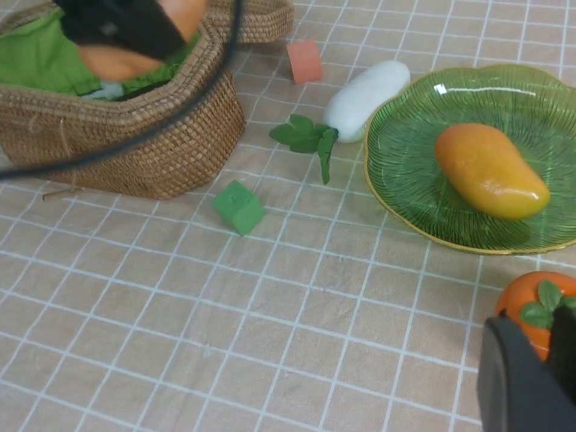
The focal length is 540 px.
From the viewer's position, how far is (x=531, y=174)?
46.9cm

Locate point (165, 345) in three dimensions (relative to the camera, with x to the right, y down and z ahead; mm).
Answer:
(-109, 115, 491)

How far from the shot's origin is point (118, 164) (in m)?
0.56

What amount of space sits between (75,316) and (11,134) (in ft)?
0.68

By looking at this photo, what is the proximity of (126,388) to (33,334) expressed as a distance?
116 millimetres

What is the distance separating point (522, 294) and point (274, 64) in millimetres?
446

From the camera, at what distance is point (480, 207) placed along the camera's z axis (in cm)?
48.2

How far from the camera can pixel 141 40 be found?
32.9 cm

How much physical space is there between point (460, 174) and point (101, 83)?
0.46 meters

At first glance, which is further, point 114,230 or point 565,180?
point 114,230

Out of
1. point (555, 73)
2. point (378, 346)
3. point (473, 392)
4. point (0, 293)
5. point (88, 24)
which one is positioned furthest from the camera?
point (555, 73)

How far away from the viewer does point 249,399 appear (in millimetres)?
447

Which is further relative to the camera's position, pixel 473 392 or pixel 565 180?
pixel 565 180

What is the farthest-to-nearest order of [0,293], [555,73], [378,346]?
[555,73], [0,293], [378,346]

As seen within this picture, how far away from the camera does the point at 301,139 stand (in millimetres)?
558

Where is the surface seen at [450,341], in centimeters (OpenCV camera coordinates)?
(13.4, 10.4, 44.3)

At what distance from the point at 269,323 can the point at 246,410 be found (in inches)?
3.05

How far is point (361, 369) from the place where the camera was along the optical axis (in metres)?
0.44

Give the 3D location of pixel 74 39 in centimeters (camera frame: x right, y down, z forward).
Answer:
(-11.6, -9.6, 30.9)

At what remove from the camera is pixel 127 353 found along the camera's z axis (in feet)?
1.62

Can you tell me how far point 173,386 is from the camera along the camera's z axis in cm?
46.6

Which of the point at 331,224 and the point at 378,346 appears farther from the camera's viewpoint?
the point at 331,224
